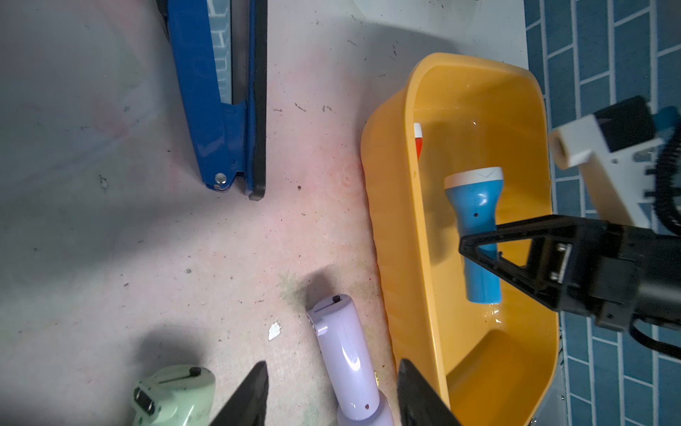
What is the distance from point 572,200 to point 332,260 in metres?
0.530

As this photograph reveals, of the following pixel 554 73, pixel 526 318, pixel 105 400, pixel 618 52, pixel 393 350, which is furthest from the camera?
pixel 554 73

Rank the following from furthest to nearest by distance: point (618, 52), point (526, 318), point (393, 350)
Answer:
1. point (618, 52)
2. point (526, 318)
3. point (393, 350)

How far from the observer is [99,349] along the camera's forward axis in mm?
129

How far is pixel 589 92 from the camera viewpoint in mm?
399

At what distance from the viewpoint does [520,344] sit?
334mm

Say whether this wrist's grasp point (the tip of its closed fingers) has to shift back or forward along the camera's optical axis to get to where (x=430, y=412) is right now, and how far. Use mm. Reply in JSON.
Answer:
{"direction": "back", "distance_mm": 29}

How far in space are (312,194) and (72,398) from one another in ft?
0.579

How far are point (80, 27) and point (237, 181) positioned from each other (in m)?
0.101

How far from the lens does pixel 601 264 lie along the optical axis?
15.8cm

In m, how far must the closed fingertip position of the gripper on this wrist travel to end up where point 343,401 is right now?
0.112

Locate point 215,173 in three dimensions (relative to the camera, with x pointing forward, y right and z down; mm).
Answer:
(135, -66, -29)

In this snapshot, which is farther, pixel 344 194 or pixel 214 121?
pixel 344 194

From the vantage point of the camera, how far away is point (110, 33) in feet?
0.423

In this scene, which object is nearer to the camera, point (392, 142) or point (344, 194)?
point (392, 142)

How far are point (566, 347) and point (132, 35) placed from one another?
83.3 cm

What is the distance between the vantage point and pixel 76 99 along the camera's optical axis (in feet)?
0.403

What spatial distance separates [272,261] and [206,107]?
10.1 cm

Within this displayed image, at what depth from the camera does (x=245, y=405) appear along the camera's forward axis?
7.1 centimetres

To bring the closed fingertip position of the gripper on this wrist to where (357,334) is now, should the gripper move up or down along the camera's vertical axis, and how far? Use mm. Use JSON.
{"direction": "down", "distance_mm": 25}

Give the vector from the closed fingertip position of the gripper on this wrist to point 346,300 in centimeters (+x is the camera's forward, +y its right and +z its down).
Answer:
(8.7, 1.0, 0.2)

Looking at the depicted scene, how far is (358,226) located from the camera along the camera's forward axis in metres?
0.221

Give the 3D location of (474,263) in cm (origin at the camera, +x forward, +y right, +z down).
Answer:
(22.0, 13.1, 3.1)

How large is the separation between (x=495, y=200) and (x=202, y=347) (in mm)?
260

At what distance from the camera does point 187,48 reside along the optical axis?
0.126 metres

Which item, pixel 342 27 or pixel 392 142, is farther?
pixel 342 27

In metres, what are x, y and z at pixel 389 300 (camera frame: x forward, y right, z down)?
(0.217, 0.052, 0.062)
